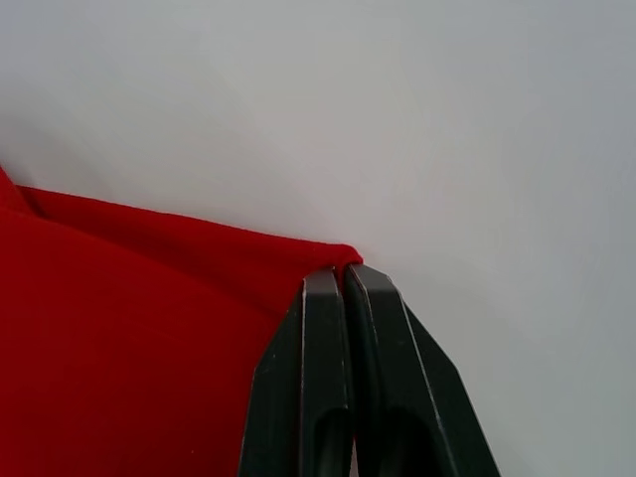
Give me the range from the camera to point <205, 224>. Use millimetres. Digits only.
110

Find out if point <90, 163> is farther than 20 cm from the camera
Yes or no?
No.

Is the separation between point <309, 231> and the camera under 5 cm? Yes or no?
No.

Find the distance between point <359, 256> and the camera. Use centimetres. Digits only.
10.3

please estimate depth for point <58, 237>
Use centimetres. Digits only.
11.4

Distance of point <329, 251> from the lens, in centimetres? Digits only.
10.5

